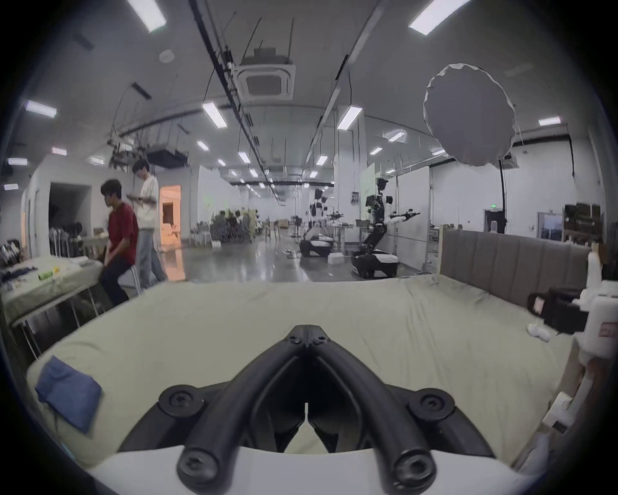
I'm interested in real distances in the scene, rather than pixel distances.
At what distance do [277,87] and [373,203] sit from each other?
2.735m

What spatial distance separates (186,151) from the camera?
6088 mm

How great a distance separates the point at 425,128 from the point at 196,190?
10035 mm

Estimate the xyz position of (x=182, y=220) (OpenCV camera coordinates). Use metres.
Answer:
(-5.135, -1.142, 6.199)

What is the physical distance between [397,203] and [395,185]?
0.403 metres

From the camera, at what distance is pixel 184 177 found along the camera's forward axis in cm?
595.1

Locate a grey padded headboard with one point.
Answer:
(511,264)

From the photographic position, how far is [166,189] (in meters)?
5.941

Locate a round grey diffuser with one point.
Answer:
[467, 113]

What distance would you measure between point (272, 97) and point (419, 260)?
4104 mm

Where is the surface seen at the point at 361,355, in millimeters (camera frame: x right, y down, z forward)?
(145, 296, 436)

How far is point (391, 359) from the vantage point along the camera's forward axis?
407mm

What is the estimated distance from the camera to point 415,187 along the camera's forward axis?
8.984ft

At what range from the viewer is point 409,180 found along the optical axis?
2.888 meters

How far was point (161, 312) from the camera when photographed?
571 mm

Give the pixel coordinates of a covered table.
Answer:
[44,287]

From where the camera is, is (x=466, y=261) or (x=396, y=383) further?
(x=466, y=261)

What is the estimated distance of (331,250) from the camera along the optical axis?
4235mm

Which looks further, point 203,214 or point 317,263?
point 203,214

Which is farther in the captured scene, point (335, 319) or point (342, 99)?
point (342, 99)
